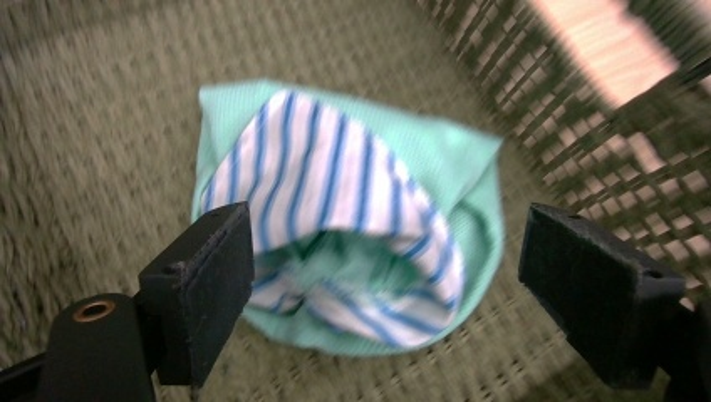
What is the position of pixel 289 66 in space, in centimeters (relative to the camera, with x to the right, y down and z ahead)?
(-4.1, -8.4, 22.5)

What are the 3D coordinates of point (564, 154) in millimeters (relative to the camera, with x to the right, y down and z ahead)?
(113, -25, 196)

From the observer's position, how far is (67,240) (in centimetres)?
18.5

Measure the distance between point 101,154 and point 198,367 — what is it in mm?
180

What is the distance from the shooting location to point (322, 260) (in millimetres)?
171

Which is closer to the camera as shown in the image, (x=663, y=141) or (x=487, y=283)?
(x=663, y=141)

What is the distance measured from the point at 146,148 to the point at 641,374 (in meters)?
0.226

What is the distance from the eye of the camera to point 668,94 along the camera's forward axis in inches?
5.35

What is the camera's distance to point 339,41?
0.233 metres

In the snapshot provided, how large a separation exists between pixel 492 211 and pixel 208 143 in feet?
0.522

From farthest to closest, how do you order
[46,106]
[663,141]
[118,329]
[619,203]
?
[46,106] → [619,203] → [663,141] → [118,329]

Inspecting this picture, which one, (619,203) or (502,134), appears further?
(502,134)

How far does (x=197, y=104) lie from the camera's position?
8.38 inches

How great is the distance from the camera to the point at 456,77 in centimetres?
23.4

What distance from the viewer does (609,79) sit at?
0.254 meters

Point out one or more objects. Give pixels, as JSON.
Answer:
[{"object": "cloth", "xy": [352, 208]}]

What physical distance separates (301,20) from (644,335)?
0.238m

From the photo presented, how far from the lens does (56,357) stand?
51 mm
